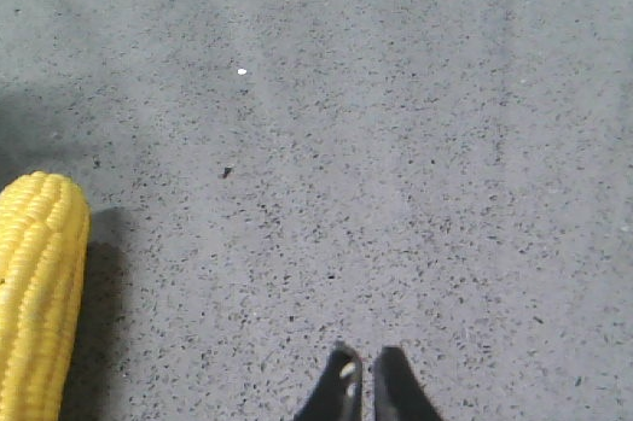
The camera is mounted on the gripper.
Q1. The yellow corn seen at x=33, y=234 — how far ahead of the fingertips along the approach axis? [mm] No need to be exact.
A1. about 133 mm

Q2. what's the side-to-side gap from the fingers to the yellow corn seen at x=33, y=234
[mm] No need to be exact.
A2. 136 mm left

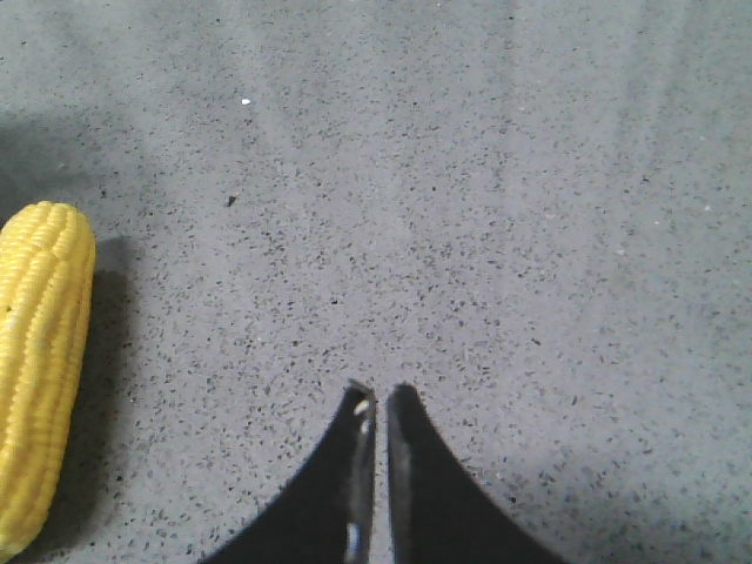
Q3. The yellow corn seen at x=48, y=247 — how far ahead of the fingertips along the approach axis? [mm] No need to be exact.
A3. about 143 mm

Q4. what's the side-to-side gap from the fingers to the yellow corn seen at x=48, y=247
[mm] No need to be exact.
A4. 143 mm left

